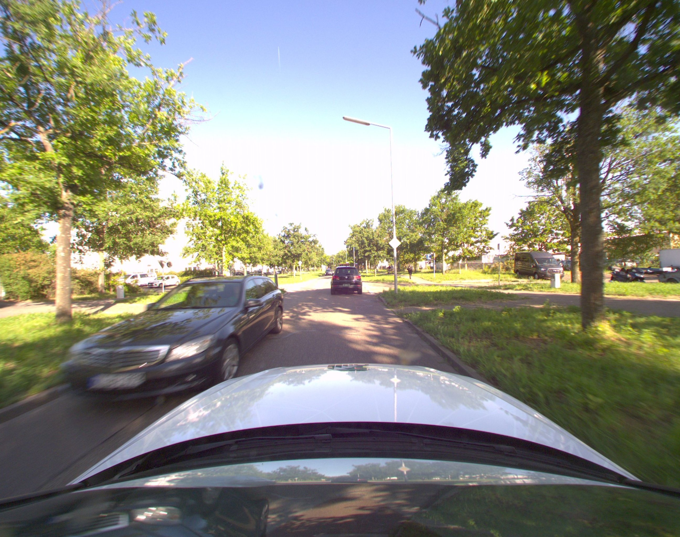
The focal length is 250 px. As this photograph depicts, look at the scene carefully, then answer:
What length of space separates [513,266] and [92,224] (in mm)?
40786

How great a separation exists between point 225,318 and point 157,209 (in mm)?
19208

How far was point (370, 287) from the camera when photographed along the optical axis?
1988 cm

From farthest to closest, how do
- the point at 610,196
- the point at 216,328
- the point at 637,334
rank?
the point at 610,196 > the point at 637,334 > the point at 216,328

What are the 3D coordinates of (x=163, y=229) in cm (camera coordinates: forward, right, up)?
(1916, -1363, 283)

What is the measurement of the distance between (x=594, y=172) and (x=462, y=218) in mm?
26434

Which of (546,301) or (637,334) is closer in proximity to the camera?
(637,334)

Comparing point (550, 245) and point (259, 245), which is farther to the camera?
point (259, 245)

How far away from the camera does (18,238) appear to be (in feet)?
63.4

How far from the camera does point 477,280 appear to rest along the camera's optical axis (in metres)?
25.0

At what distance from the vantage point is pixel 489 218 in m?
34.9

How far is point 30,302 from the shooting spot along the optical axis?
14442 mm

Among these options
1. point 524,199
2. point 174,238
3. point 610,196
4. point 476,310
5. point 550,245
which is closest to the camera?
point 476,310

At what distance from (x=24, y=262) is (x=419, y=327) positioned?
22.1 m

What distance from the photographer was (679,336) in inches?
159

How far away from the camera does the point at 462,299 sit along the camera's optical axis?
9979mm

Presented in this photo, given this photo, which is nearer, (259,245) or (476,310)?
(476,310)

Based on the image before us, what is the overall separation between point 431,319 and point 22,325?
10798 millimetres

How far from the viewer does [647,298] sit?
831 centimetres

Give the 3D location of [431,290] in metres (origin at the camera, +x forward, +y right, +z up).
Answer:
(13.76, 4.70, -1.23)

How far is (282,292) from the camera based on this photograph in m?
6.69

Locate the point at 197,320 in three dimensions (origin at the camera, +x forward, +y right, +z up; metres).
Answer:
(3.54, -2.05, -0.74)

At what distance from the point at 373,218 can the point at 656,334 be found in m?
43.0
